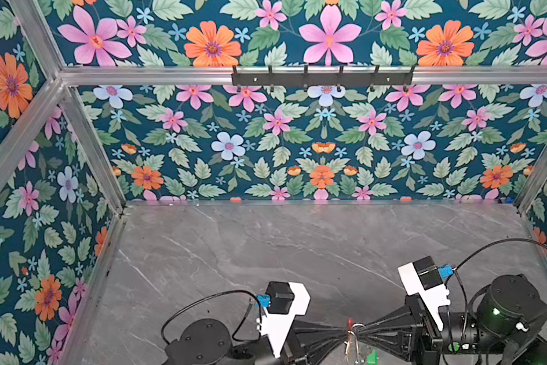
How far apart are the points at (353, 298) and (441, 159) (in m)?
0.467
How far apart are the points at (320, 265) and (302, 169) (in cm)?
27.6
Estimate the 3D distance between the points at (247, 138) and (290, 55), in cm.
24.8
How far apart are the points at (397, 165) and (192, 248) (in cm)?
60.3
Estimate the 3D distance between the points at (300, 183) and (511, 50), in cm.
60.1
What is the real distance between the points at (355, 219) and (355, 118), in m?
0.283
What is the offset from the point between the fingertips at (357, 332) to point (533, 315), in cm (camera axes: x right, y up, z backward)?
18.9, 4.0, 9.9
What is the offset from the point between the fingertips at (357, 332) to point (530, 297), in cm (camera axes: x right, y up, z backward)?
19.5, 5.9, 8.0
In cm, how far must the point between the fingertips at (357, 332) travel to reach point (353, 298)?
45.0
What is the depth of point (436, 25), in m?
0.879
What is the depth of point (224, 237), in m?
1.148
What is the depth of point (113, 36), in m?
0.893
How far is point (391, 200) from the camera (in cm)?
125.7
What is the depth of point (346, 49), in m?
0.922
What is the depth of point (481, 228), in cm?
117.4
